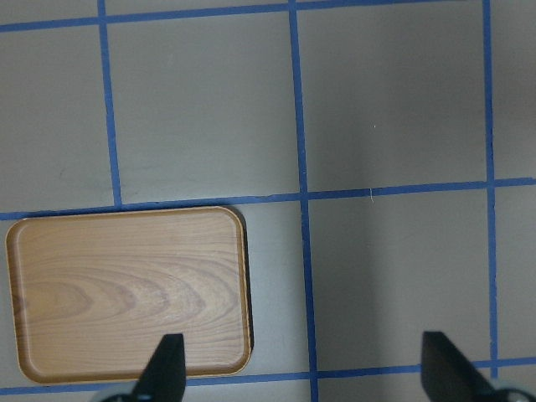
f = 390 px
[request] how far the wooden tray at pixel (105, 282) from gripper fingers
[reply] 42.4 cm
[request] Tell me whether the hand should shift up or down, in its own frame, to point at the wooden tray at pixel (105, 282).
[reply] down
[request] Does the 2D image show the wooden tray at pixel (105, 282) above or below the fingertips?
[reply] above
